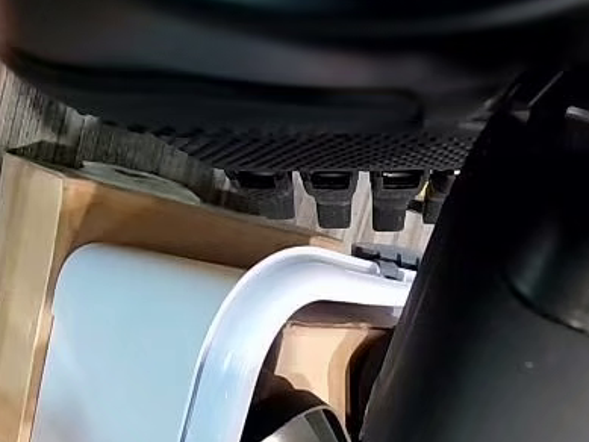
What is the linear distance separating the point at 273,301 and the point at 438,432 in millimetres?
203

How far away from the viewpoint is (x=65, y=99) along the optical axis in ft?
0.22

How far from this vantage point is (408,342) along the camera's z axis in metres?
0.07

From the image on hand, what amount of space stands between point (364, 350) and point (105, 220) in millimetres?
289

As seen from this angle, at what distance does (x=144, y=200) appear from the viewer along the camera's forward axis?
1.673 feet

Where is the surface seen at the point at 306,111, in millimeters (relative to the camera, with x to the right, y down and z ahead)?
(2, -15, 63)

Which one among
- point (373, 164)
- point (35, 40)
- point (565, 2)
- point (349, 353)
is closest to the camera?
point (565, 2)

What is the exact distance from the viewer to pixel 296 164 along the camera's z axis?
106 millimetres

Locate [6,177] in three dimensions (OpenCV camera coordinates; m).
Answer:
(-0.307, -0.044, 0.557)

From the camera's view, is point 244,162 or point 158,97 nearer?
point 158,97

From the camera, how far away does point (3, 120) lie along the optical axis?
0.55 m

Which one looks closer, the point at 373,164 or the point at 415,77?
the point at 415,77

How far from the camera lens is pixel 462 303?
5.9 cm

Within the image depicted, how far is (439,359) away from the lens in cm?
6.3

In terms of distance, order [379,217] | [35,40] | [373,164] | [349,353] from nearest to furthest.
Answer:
[35,40], [373,164], [379,217], [349,353]

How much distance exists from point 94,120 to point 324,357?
1.329ft

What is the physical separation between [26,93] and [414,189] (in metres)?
0.55

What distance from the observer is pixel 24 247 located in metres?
0.56

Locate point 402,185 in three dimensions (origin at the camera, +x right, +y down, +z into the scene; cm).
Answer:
(3.1, -1.0, 13.0)

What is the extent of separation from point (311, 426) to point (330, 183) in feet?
0.91

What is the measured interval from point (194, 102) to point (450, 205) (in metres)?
0.04

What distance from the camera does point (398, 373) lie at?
7.2 centimetres

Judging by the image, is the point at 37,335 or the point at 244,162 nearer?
the point at 244,162
